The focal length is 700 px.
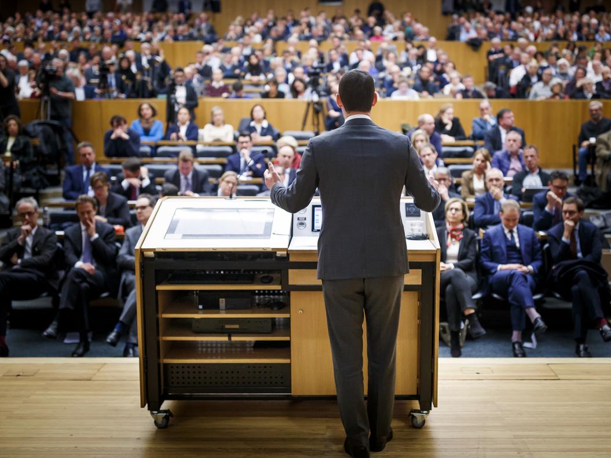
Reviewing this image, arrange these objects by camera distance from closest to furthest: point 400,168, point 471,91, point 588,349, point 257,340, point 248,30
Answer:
1. point 400,168
2. point 257,340
3. point 588,349
4. point 471,91
5. point 248,30

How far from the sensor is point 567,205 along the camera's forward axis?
15.6ft

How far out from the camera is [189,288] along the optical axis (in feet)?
9.24

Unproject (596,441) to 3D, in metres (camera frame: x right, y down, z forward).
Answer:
(1.12, 0.82, 2.65)

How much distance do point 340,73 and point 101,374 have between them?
6715 mm

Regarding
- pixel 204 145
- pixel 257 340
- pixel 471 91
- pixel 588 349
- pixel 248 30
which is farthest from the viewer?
pixel 248 30

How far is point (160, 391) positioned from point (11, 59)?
919 centimetres

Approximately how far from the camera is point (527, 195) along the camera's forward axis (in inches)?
234

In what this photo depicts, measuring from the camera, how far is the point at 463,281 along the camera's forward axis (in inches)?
178

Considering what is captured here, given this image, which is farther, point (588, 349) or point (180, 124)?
point (180, 124)

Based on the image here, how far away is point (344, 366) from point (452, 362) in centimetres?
126

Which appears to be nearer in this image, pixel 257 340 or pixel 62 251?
pixel 257 340

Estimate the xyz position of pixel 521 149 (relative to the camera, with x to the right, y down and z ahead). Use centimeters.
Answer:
(217, -80, 695)

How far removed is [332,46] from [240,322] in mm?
10335

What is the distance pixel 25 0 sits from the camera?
17671mm

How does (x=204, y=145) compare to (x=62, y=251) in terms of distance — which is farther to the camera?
(x=204, y=145)

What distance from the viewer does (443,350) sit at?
14.7ft

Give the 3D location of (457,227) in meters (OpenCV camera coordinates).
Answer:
(1.07, -0.01, 4.87)

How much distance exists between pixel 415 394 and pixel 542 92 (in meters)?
7.27

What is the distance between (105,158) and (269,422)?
498cm

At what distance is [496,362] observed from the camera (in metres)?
3.50

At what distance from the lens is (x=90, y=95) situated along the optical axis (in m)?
9.64

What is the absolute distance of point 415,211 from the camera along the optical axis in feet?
9.60
